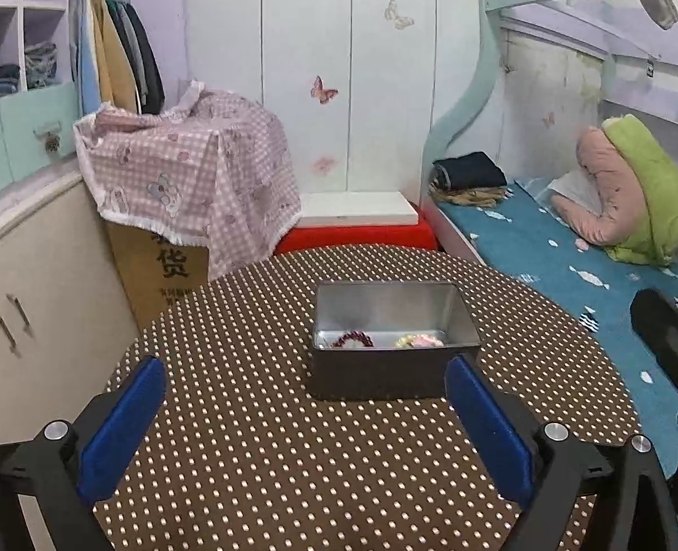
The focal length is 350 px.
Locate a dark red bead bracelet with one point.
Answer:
[353,341]

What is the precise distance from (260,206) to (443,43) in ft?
3.863

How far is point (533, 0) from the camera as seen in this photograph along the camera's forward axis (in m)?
0.869

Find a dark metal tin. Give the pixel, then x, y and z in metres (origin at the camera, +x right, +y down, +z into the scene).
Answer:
(384, 376), at (0.040, 0.087, 0.291)

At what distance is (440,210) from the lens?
151.9 cm

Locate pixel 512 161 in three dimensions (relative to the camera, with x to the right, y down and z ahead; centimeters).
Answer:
(96.3, -60.9, 168.1)

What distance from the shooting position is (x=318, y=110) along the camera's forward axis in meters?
1.504

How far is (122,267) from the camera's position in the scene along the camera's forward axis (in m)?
1.023

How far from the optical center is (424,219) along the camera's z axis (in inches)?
63.61

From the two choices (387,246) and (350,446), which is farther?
(387,246)

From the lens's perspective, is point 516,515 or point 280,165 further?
point 280,165

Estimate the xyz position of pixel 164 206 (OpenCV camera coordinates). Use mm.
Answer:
(-487, -192, 883)

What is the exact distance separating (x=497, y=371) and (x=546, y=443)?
0.301 meters

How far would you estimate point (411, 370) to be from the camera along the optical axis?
0.287m

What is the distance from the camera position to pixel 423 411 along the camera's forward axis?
0.301 m

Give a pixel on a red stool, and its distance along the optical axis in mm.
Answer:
(358,235), 1451 mm

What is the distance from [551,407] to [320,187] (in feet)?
5.115

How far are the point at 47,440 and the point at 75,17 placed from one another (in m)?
1.361

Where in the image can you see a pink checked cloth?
(194, 175)

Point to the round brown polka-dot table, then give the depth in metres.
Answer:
(285,504), 0.222 metres

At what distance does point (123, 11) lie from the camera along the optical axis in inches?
35.50

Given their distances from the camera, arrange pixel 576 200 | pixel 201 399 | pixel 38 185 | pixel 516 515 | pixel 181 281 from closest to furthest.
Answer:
pixel 516 515, pixel 201 399, pixel 38 185, pixel 181 281, pixel 576 200
